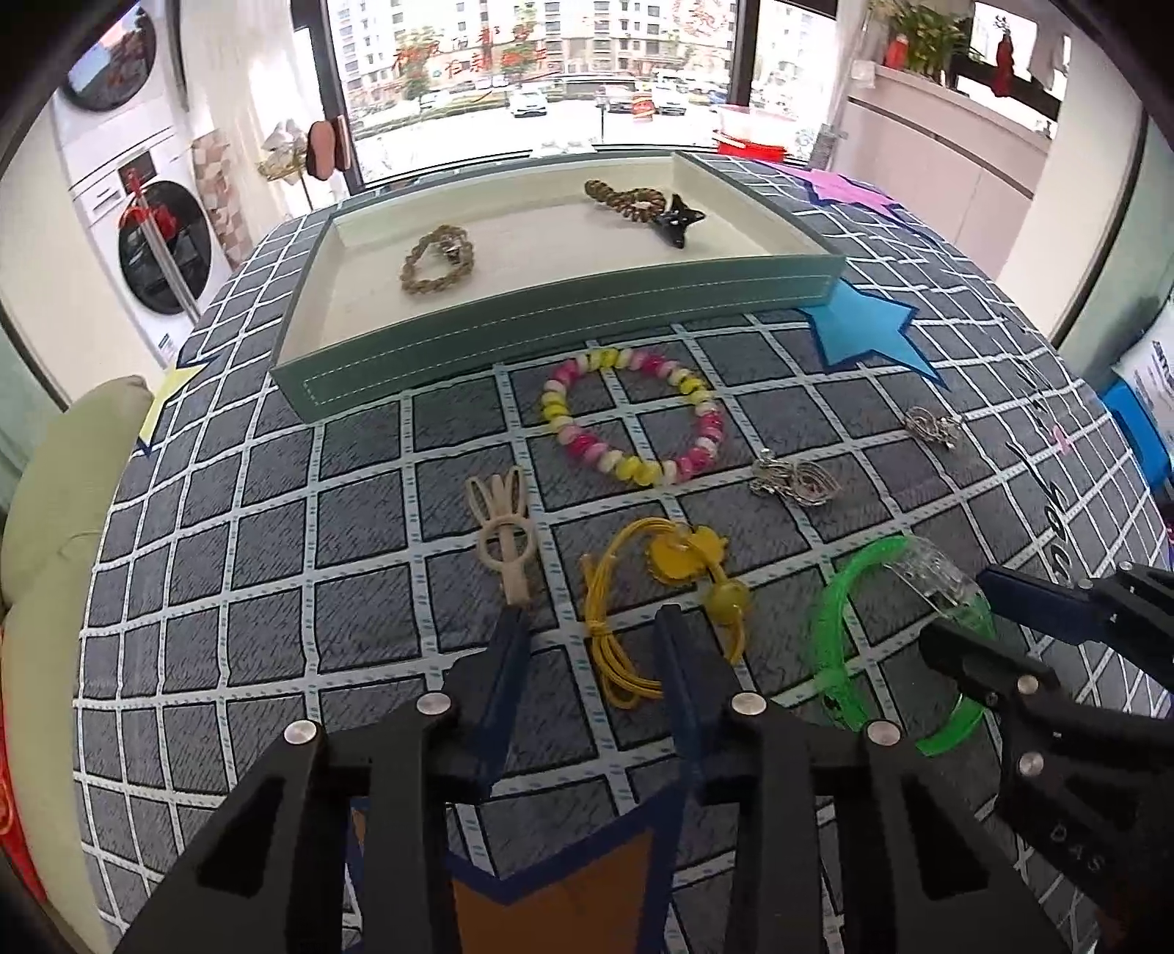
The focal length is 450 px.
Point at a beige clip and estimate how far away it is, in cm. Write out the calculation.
Location: (502, 529)
Edges: (477, 543), (534, 532)
Apparent span = √((534 − 477)² + (543 − 532)²) = 58 px
Actual span ≈ 1.8 cm
Distance from the camera = focal length × actual span ÷ apparent span = 450 × 1.8 ÷ 58 = 14.0 cm
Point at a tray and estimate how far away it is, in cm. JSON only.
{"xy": [558, 322], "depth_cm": 18.0}
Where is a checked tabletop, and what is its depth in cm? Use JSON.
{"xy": [242, 541], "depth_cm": 14.3}
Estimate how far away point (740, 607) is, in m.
0.12
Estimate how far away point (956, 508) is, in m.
0.15
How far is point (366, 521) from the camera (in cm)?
14.7
